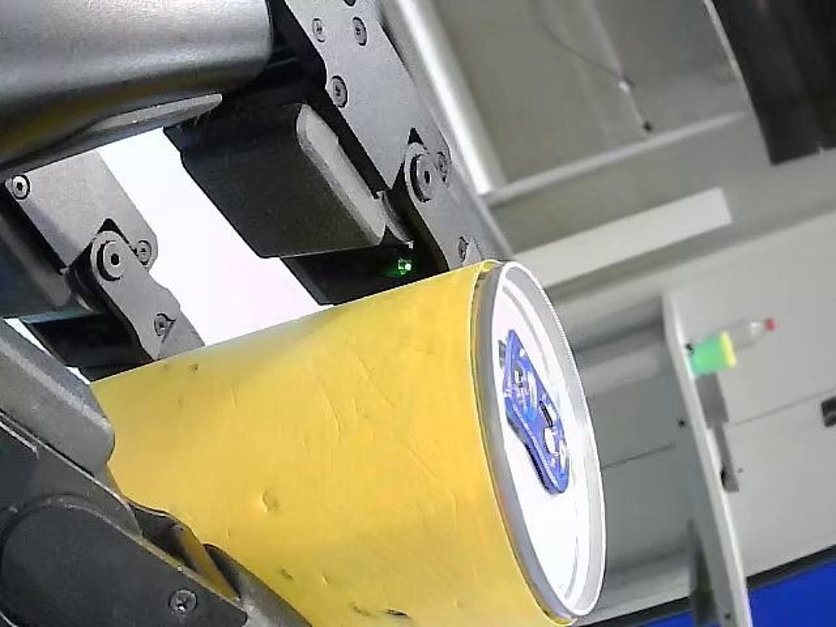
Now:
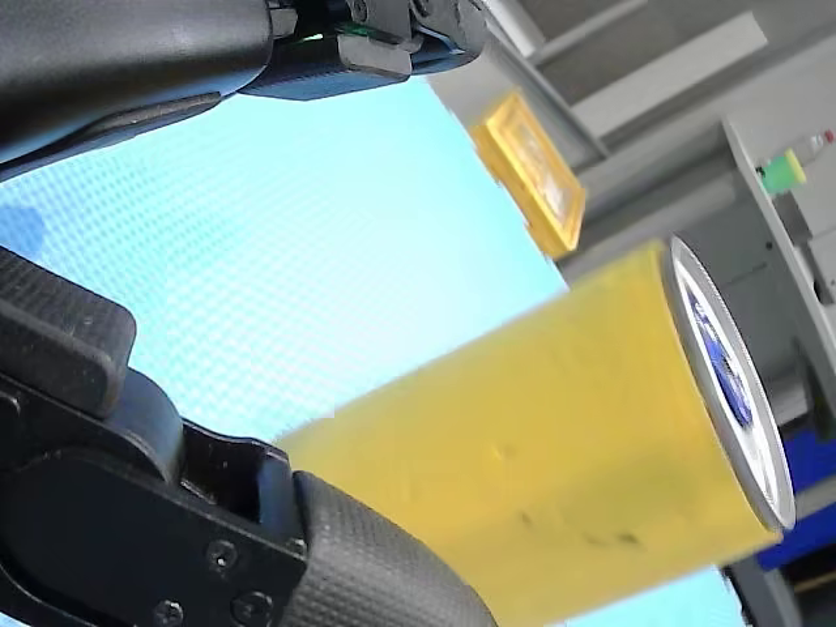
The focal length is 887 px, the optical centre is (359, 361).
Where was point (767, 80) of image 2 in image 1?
[721, 260]
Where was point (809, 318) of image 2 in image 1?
[708, 500]
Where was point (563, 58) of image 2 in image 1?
[519, 203]
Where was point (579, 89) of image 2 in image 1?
[527, 239]
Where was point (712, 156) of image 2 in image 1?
[644, 327]
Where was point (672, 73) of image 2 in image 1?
[624, 238]
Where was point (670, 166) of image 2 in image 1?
[600, 331]
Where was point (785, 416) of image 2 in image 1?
[665, 596]
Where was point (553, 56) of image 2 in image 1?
[509, 199]
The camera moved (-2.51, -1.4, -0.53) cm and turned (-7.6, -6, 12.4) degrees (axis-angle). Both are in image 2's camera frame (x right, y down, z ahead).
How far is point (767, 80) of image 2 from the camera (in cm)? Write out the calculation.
Match in image 1: (721, 260)
Lens distortion: too large to triangulate
Depth ≈ 204.3 cm
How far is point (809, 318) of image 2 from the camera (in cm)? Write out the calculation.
Match in image 1: (708, 500)
Lens distortion: too large to triangulate
Depth ≈ 148.7 cm
